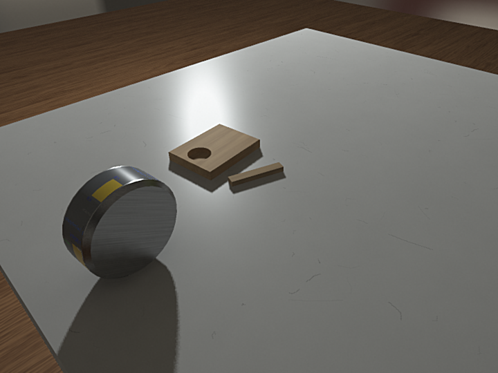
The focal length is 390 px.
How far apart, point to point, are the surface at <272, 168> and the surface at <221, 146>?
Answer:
2.8 inches
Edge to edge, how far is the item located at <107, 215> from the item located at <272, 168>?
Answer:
3.6 inches
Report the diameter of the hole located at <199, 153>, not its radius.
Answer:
1.1 inches
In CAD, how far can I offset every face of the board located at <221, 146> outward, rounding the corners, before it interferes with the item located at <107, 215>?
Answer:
3.4 inches
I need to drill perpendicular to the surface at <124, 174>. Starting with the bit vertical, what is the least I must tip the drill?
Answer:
14 deg
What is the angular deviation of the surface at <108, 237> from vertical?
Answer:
0 deg
